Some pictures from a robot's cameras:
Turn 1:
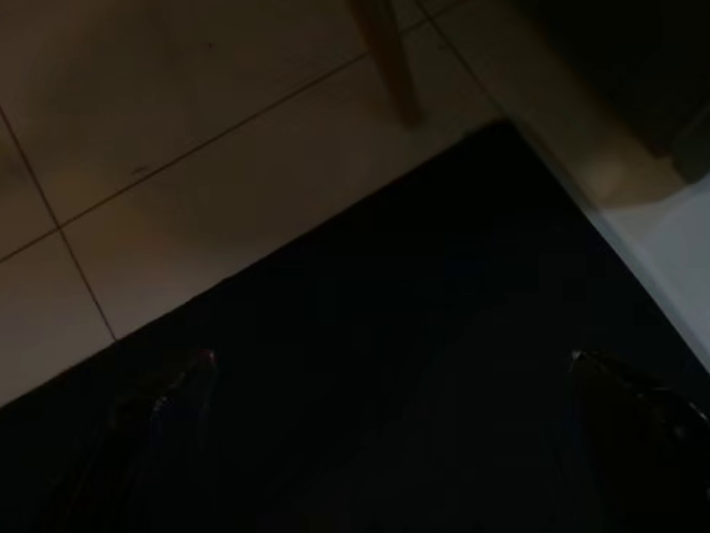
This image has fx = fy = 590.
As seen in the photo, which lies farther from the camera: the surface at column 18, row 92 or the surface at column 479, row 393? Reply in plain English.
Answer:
The surface at column 18, row 92, I'd say.
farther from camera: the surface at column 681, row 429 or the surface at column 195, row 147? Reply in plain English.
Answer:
The surface at column 195, row 147.
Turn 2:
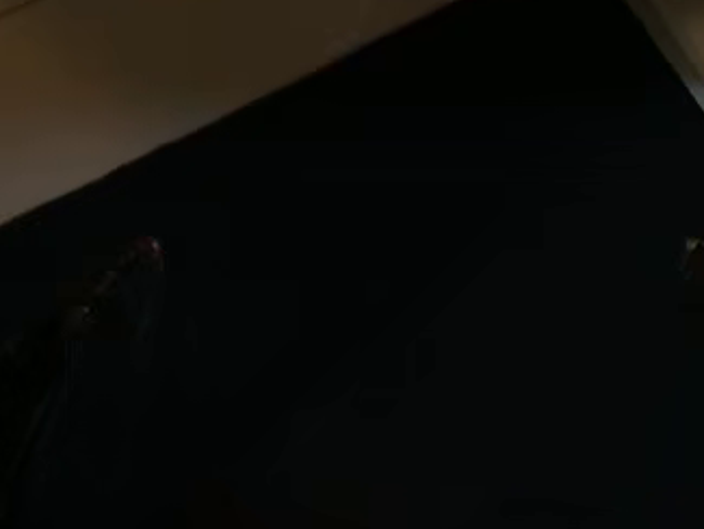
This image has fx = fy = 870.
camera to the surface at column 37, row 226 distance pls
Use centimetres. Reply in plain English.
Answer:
That's 65.0 cm.
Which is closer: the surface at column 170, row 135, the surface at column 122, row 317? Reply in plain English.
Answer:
The surface at column 122, row 317 sits closer.
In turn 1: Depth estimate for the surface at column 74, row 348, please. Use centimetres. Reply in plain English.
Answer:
That's 65.2 cm.
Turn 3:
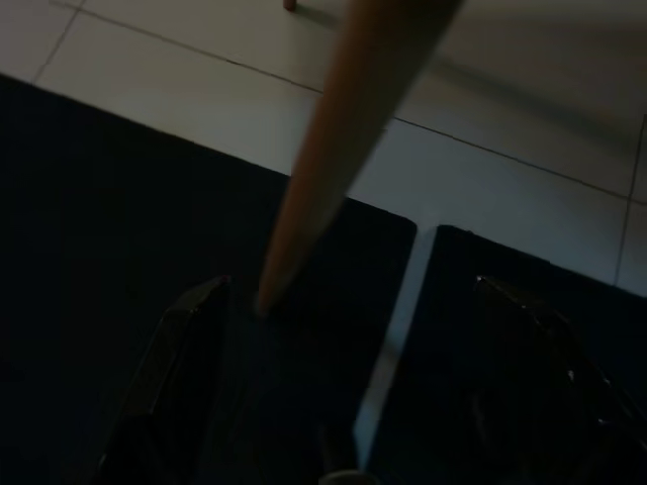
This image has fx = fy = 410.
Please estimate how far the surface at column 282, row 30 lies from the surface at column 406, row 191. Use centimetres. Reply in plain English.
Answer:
They're about 33.8 cm apart.
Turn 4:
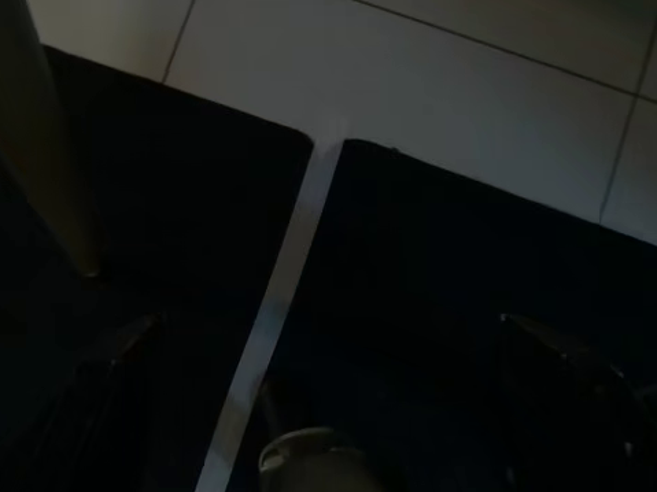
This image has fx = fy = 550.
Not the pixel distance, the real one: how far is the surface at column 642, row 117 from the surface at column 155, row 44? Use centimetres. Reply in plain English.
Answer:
I get 53.6 cm.
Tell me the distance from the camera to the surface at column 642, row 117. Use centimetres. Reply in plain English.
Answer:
Roughly 63.9 cm.
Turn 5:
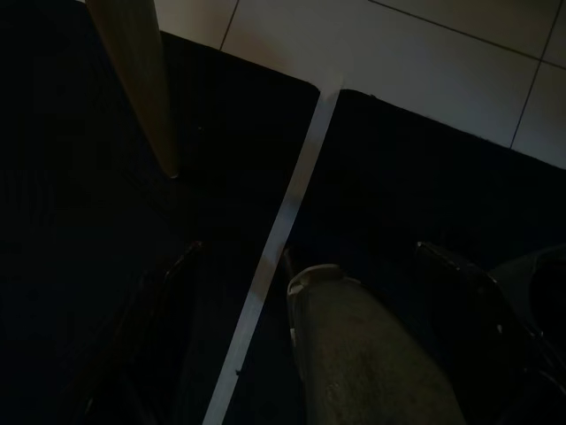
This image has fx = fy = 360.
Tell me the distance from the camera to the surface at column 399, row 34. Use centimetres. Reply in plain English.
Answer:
Looks like 54.9 cm.
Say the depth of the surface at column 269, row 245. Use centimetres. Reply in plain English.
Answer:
53.4 cm or so.
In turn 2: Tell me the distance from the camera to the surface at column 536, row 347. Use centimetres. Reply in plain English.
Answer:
Somewhere near 61.2 cm.
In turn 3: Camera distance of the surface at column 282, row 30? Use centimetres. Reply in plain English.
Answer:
Approximately 66.7 cm.
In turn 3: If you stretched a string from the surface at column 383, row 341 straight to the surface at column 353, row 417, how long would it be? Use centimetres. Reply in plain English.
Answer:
Around 10.7 cm.
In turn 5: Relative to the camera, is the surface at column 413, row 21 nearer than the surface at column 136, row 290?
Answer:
Nope
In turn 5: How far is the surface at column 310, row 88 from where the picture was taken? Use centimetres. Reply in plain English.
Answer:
Somewhere near 53.9 cm.
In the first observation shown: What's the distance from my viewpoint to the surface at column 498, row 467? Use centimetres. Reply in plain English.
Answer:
That's 57.1 cm.
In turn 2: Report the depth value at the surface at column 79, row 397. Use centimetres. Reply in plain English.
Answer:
Roughly 8.6 cm.
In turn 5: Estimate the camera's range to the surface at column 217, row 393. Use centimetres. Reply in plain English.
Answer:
52.9 cm.
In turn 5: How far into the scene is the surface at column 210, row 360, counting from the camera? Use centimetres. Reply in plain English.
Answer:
Around 52.8 cm.
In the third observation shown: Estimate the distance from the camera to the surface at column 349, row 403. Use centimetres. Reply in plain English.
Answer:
53.1 cm from the camera.
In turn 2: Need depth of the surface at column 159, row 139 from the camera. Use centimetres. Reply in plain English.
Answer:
The camera is 65.6 cm from the surface at column 159, row 139.
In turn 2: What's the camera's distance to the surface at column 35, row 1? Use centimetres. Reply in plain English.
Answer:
Maybe 68.9 cm.
